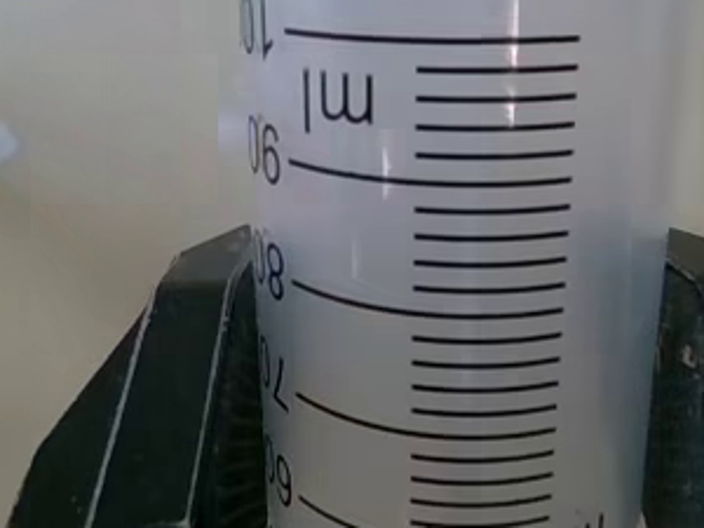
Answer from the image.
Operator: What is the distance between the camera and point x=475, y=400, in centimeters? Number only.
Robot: 7.4
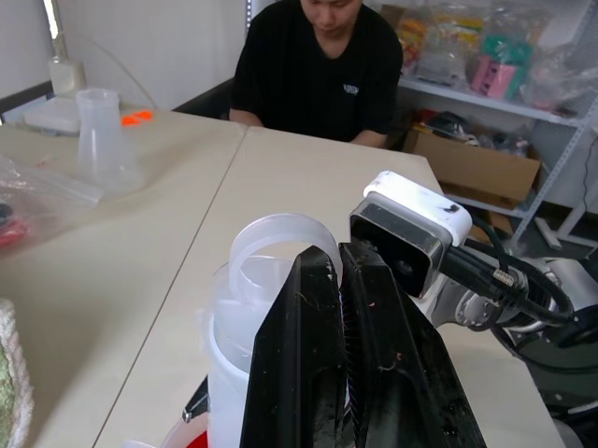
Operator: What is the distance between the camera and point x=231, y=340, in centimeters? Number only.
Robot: 10.7
